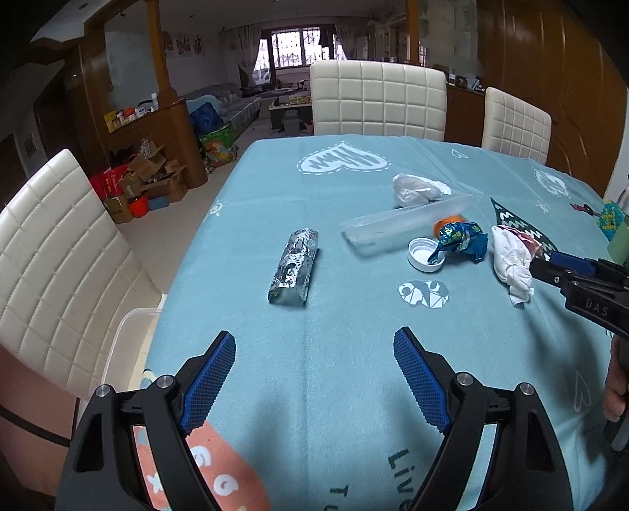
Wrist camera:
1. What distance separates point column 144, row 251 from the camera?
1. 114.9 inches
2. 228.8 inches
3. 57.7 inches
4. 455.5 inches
3
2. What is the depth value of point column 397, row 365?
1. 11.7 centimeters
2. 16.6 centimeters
2
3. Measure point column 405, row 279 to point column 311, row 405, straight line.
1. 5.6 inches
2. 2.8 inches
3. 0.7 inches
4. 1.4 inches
1
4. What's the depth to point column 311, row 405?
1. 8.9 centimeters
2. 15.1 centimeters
2
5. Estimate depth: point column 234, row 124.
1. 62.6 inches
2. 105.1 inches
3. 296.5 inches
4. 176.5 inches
2
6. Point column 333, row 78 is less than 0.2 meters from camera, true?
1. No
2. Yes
1
